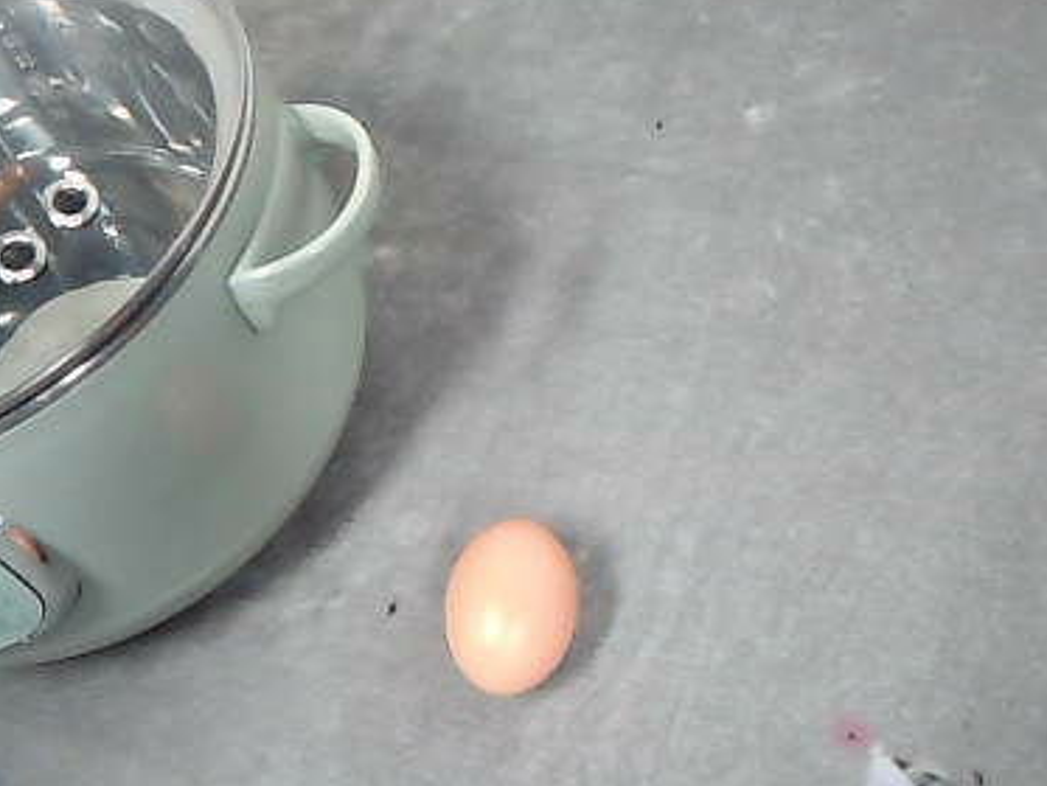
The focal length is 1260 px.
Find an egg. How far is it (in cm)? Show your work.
Location: (509, 607)
Endpoints: (513, 520), (513, 694)
Span in the image = 694 − 520 = 174 px
Actual span ≈ 5.6 cm
Depth = focal length × actual span / span in the image = 1260 × 5.6 / 174 = 40.6 cm
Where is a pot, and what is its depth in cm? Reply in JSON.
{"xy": [105, 475], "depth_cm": 36.9}
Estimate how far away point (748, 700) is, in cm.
39.7
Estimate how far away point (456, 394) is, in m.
0.477
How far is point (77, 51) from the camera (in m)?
0.431
